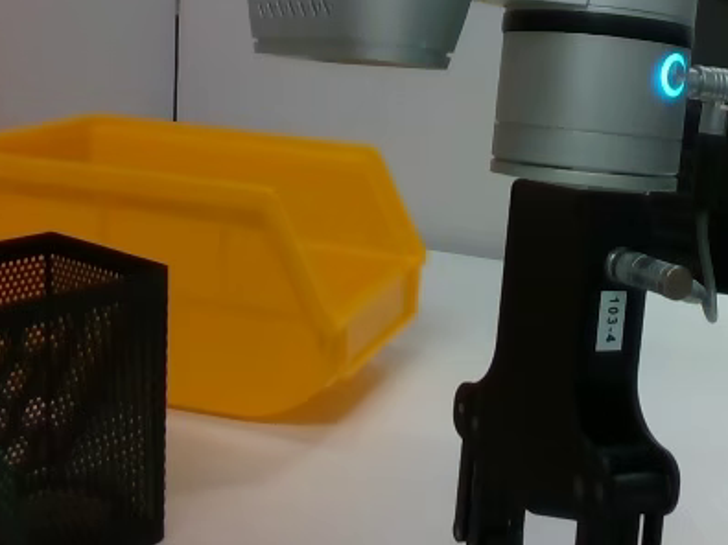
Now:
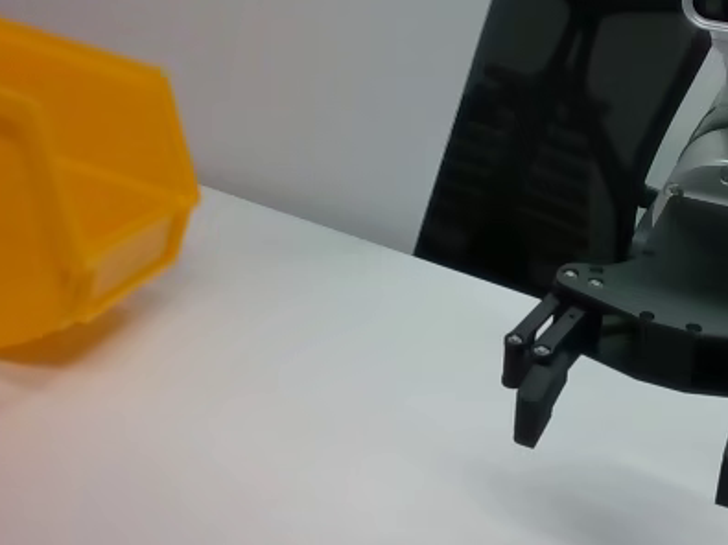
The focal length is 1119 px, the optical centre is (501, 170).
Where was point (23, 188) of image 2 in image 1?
[273, 268]
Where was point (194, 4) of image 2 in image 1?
[395, 85]
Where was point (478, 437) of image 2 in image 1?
[724, 439]
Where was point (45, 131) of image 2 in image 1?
[282, 215]
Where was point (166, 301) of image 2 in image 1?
[414, 354]
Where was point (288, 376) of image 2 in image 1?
hidden
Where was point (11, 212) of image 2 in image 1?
[268, 291]
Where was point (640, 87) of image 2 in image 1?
out of view
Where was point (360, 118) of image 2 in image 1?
hidden
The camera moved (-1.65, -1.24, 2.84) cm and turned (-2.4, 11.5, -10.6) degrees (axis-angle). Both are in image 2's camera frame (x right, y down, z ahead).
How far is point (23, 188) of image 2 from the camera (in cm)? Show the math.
Same point in image 1: (273, 268)
Lens distortion: small
With the camera's turn undone = (273, 268) rotated by (2.4, -11.5, 10.6) degrees = (17, 158)
Parallax in y = 158 - 188 = -30 px
Pixels from centre = 158 - 170 = -12 px
Depth = (focal length * move down - pixels from centre * move ahead) / parallax = (1119 * (-1.24) - (-12) * 2.84) / (-30) = (-1387.56 - (-34.08)) / (-30) = -1353.48 / (-30) = 45.1 cm
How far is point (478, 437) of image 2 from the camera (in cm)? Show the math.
Same point in image 1: (724, 439)
Lens distortion: small
With the camera's turn undone = (724, 439) rotated by (2.4, -11.5, 10.6) degrees = (449, 401)
Parallax in y = 401 - 437 = -36 px
Pixels from centre = 401 - 170 = 231 px
Depth = (focal length * move down - pixels from centre * move ahead) / parallax = (1119 * (-1.24) - 231 * 2.84) / (-36) = (-1387.56 - 656.04) / (-36) = -2043.6 / (-36) = 56.8 cm
